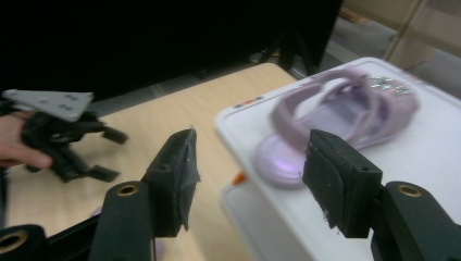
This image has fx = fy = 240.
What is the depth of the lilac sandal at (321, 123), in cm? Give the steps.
Physical span ≈ 14.9 cm
Opposite edges: (254, 160), (398, 82)
Span in the image = sqrt((398 - 254)^2 + (160 - 82)^2) = 164 px
Distance = focal length * physical span / span in the image = 240 * 14.9 / 164 = 21.8 cm
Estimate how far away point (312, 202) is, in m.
0.180
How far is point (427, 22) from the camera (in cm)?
115.2
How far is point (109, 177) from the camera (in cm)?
34.8
